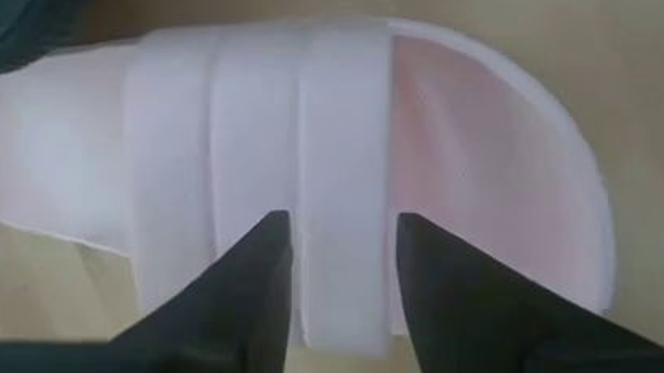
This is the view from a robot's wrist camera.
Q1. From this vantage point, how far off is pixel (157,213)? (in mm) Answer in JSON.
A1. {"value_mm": 143}

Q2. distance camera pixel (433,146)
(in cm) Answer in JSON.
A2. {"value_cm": 16.0}

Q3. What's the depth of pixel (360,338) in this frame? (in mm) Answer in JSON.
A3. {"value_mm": 139}

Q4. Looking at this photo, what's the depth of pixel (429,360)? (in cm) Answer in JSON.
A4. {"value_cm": 9.1}

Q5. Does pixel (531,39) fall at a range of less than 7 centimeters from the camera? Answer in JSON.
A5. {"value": false}

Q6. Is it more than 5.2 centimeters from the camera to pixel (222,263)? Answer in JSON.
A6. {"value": true}

